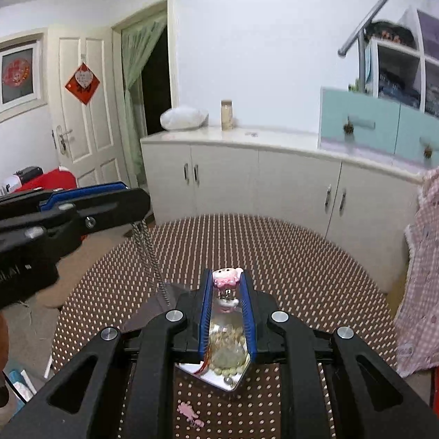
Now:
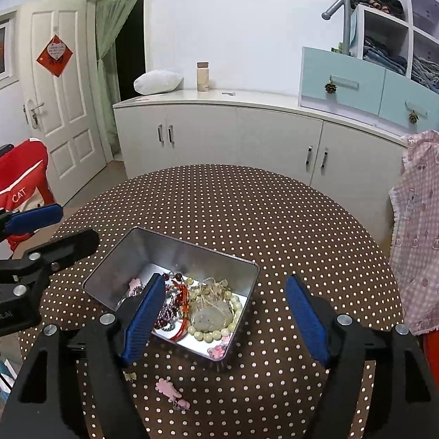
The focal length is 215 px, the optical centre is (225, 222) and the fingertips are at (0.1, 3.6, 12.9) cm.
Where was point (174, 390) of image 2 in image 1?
[193, 411]
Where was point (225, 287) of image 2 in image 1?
[241, 333]
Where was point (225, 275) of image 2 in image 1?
[240, 323]
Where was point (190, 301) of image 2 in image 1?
[211, 344]
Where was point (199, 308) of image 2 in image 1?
[218, 349]
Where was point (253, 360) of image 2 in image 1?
[259, 392]
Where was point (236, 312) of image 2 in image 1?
[248, 354]
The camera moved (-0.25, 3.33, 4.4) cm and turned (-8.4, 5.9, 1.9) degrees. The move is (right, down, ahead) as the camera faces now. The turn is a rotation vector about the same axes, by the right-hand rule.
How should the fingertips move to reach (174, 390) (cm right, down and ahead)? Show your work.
Match in image 1: (193, 411)
Lens distortion: too large to triangulate
Estimated depth ≈ 14.5 cm
Right of the camera ≈ -4.5 cm
Down from the camera ≈ 15.1 cm
From the fingertips = (right, down, depth) − fingertips = (-4.5, 15.1, 14.5) − (0.1, 3.6, 12.9) = (-4.6, 11.5, 1.6) cm
If I closed now, would that point be between the fingertips? no
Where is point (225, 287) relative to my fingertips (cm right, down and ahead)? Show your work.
Match in image 1: (241, 333)
Lens distortion: too large to triangulate
Estimated depth ≈ 22.3 cm
Right of the camera ≈ 0.0 cm
Down from the camera ≈ 7.0 cm
From the fingertips = (right, down, depth) − fingertips = (0.0, 7.0, 22.3) − (0.1, 3.6, 12.9) = (-0.1, 3.4, 9.4) cm
If I closed now, would that point be between the fingertips? no
